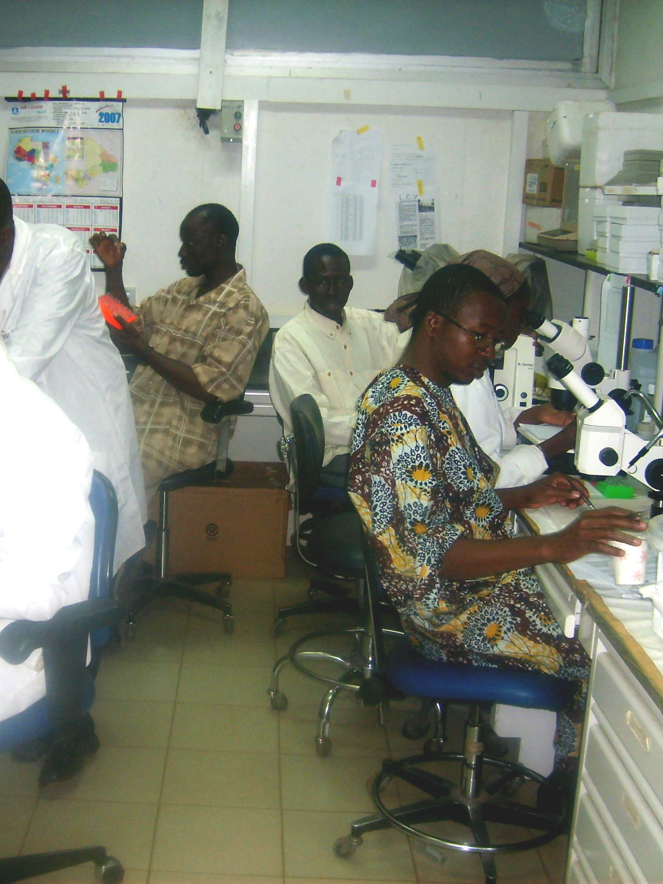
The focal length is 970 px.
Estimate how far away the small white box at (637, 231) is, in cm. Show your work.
Opposite edges: (609, 231), (659, 233)
Actual span ≈ 14.5 cm
Span in the image = √((659 - 609)² + (233 - 231)²) = 50 px
Distance from the camera = focal length · actual span / span in the image = 970 · 14.5 / 50 = 281.3 cm
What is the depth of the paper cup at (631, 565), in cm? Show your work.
Opposite edges: (626, 543), (626, 585)
Actual span ≈ 7.1 cm
Span in the image = 585 - 543 = 42 px
Distance from the camera = focal length · actual span / span in the image = 970 · 7.1 / 42 = 164.0 cm
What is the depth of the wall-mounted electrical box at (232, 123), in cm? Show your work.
Opposite edges: (232, 100), (231, 142)
Actual span ≈ 17.1 cm
Span in the image = √((232 - 231)² + (142 - 100)²) = 42 px
Distance from the camera = focal length · actual span / span in the image = 970 · 17.1 / 42 = 394.9 cm
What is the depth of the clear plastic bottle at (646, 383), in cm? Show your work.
Opposite edges: (638, 337), (638, 432)
Actual span ≈ 28.7 cm
Span in the image = 432 - 337 = 95 px
Distance from the camera = focal length · actual span / span in the image = 970 · 28.7 / 95 = 293.0 cm
